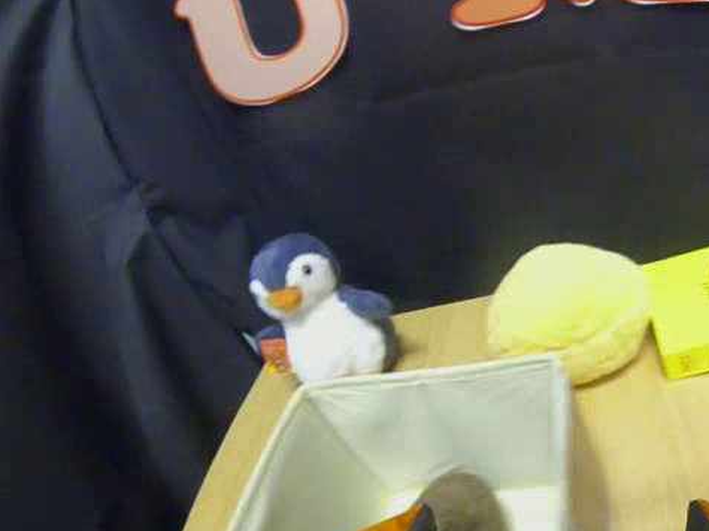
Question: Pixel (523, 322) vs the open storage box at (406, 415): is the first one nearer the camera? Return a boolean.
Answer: false

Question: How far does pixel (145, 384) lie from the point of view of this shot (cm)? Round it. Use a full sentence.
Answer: Pixel (145, 384) has a depth from the camera of 87 centimetres.

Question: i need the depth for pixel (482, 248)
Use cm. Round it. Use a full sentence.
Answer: Looking through the camera, pixel (482, 248) is about 73 centimetres away.

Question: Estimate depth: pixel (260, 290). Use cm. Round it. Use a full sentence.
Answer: The estimated depth of pixel (260, 290) from the camera is 55 centimetres.

